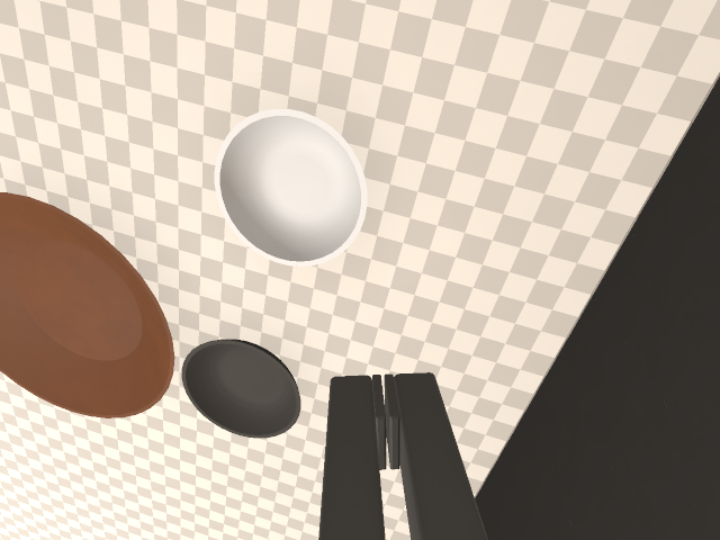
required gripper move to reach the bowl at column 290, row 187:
Left: 4.1 centimetres, up: 3.4 centimetres, forward: 13.2 centimetres.
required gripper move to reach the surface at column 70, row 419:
Left: 26.1 centimetres, down: 18.4 centimetres, forward: 20.2 centimetres.
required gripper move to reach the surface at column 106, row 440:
Left: 23.2 centimetres, down: 20.5 centimetres, forward: 19.8 centimetres.
